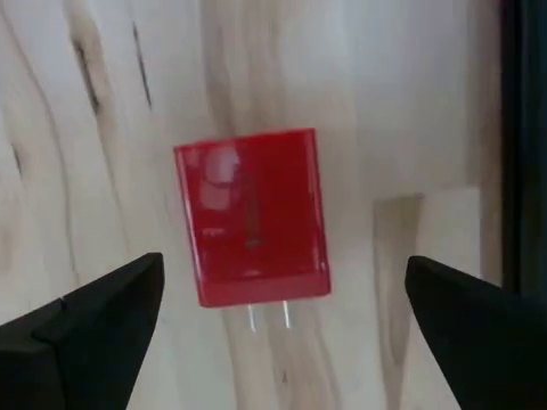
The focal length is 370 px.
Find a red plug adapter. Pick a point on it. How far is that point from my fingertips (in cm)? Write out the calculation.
Where the fingertips would meet: at (288, 270), depth ≈ 10.9 cm
Red plug adapter: at (247, 175), depth ≈ 11.3 cm
Ahead = object depth - fingertip depth = 11.3 - 10.9 = 0.4 cm
Right of the fingertips ≈ -1.2 cm
Down from the fingertips ≈ -2.8 cm
Distance = √(ahead² + right² + down²) = √(0.4² + (-1.2)² + (-2.8)²) = 3.1 cm
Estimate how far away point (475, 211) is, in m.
0.132
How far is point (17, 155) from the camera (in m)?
0.138
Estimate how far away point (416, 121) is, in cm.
12.7
